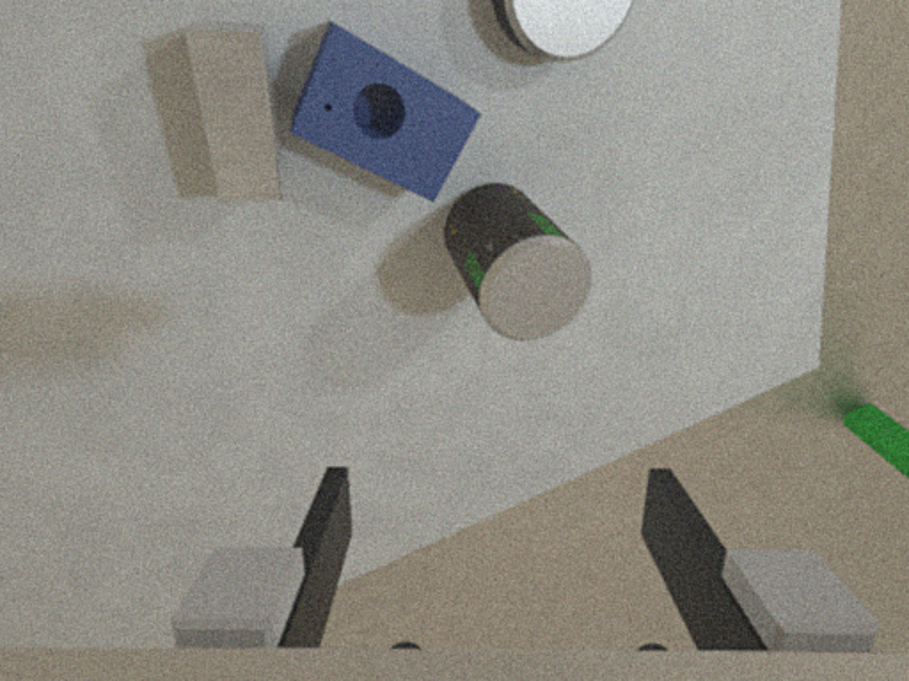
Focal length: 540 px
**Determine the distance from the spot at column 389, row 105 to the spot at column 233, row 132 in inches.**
roughly 4.1 in

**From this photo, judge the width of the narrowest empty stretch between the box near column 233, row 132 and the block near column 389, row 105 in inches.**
roughly 0.3 in

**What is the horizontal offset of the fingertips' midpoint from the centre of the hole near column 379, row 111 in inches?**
roughly 1.7 in

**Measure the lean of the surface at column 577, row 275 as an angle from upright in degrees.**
roughly 88 deg

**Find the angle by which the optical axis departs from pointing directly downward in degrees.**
roughly 36 deg

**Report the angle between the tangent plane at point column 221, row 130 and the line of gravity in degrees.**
roughly 90 deg

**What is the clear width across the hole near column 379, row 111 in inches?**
roughly 1.2 in

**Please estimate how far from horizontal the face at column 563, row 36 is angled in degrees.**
roughly 0 deg

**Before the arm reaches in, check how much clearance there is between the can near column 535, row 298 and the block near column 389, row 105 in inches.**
roughly 1.1 in

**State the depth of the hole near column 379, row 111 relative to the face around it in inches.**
roughly 1.4 in

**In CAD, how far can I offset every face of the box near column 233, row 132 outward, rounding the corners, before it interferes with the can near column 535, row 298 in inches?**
roughly 4.6 in

